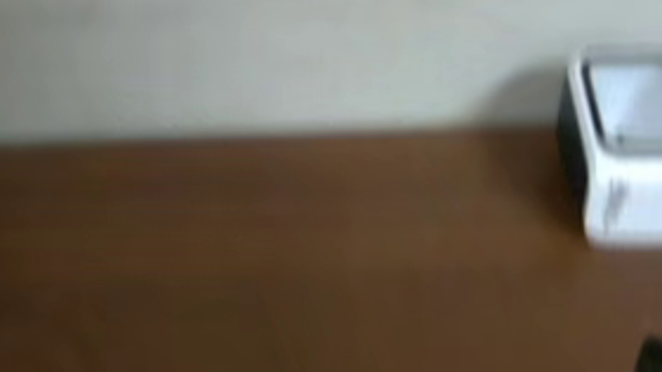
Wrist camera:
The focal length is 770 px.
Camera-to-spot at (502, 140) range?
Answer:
Looking through the camera, the spot at (502, 140) is about 65.5 centimetres away.
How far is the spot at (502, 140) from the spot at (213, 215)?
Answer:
The actual distance between the spot at (502, 140) and the spot at (213, 215) is close to 25.0 centimetres.
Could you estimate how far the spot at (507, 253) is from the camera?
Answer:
The z-distance from the camera to the spot at (507, 253) is 56.3 centimetres.
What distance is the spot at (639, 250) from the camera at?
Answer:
The distance between the camera and the spot at (639, 250) comes out to 56.4 centimetres.
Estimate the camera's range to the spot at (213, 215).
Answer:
The depth of the spot at (213, 215) is 59.2 centimetres.
